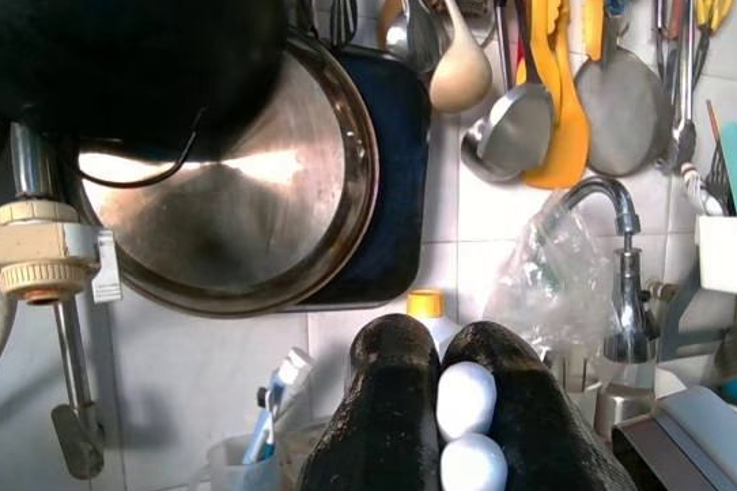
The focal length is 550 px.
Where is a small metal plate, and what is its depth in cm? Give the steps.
Location: (240, 235)
Opposite edges: (131, 285), (368, 118)
Size in the image = √((368 − 131)² + (285 − 118)²) = 290 px
True size ≈ 26.1 cm
Distance from the camera = focal length × true size ÷ size in the image = 550 × 26.1 ÷ 290 = 49.5 cm
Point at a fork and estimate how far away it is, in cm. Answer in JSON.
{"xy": [343, 14], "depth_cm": 50.3}
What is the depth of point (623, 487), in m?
0.063
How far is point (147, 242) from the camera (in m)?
0.458
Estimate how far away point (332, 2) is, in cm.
51.0
